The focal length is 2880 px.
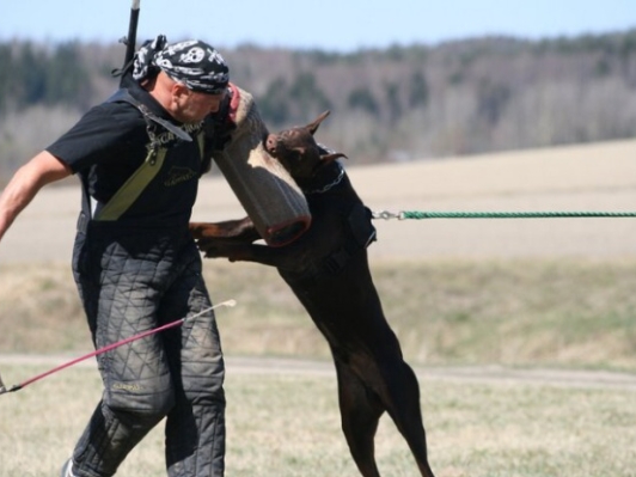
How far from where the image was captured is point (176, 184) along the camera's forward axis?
11.4 meters

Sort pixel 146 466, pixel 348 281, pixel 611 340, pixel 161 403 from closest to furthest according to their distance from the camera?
pixel 161 403 < pixel 348 281 < pixel 146 466 < pixel 611 340

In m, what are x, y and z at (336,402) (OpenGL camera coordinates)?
(0.15, -1.30, -22.80)

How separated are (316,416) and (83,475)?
9.35 m

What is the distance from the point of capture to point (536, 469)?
54.4ft

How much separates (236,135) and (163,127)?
1.70 meters

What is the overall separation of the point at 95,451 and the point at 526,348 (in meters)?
24.9

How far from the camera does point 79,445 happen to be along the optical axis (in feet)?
38.9

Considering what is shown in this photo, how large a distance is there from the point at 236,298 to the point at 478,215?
1089 inches

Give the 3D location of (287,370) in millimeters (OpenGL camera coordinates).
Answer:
(-305, -1316, -28796)

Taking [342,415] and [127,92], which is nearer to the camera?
[127,92]

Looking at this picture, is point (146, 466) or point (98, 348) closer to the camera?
point (98, 348)

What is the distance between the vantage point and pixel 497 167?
77.8 meters

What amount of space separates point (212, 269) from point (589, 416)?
2380cm

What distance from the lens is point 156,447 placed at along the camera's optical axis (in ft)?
60.1

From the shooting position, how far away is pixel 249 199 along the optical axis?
13109 mm

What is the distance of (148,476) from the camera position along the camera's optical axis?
15678 mm

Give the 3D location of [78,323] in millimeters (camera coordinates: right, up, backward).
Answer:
(-3364, -1191, -40368)

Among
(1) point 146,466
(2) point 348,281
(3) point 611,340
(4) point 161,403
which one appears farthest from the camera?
(3) point 611,340

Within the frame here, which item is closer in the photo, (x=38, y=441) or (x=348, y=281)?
(x=348, y=281)

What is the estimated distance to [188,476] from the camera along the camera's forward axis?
11507 millimetres

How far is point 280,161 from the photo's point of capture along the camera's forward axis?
44.6 feet

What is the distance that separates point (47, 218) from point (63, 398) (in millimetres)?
40892
